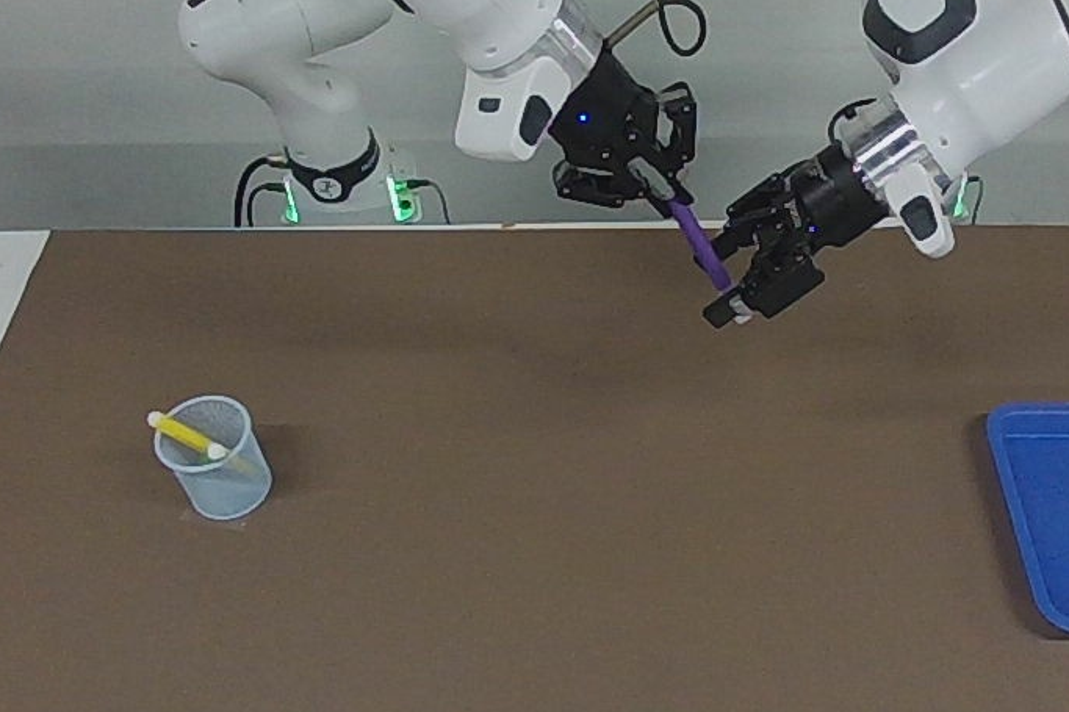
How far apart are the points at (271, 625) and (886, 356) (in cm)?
73.1
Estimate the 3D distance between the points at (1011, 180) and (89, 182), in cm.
190.2
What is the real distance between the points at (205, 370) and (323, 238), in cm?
23.3
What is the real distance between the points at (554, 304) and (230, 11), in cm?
48.1
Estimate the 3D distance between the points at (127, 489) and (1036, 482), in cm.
95.9
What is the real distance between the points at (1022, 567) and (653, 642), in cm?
37.3
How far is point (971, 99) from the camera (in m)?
0.698
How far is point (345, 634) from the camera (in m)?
0.920
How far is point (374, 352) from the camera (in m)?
1.119
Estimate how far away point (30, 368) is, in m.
1.095
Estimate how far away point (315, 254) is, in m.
1.204
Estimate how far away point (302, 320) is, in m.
1.144
